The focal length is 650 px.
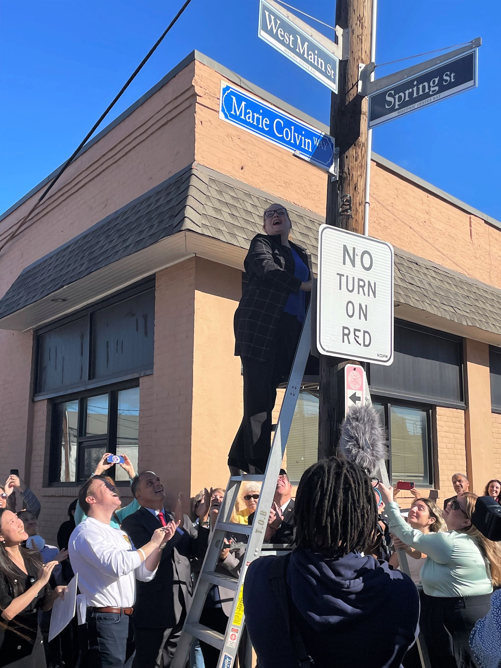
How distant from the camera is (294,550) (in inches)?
90.3

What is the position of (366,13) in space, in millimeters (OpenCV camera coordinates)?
(854, -2356, 4797)

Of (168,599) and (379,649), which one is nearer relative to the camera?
(379,649)

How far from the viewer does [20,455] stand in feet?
33.2

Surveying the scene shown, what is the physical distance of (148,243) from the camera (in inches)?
273

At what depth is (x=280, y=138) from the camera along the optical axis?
4543 mm

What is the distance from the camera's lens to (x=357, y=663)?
6.89 ft

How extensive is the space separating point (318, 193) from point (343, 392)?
505cm

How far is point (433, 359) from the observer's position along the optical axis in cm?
1030

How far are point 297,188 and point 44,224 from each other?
4.53 metres

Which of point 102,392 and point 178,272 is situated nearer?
point 178,272

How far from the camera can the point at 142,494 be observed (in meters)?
5.53

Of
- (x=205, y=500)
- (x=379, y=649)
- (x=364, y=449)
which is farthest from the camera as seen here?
(x=205, y=500)

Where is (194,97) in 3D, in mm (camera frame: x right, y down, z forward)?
(-647, -2739, 7555)

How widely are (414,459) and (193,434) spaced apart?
14.5 ft

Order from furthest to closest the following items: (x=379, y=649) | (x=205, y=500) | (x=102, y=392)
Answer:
(x=102, y=392), (x=205, y=500), (x=379, y=649)

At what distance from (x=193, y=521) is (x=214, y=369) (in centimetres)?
162

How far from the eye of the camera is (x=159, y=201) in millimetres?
7402

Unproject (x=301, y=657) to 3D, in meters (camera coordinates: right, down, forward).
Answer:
(0.16, 1.04, 2.10)

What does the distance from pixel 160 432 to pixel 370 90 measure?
433cm

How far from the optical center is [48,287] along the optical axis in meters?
8.84

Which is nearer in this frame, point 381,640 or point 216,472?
point 381,640

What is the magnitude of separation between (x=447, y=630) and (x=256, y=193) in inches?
201
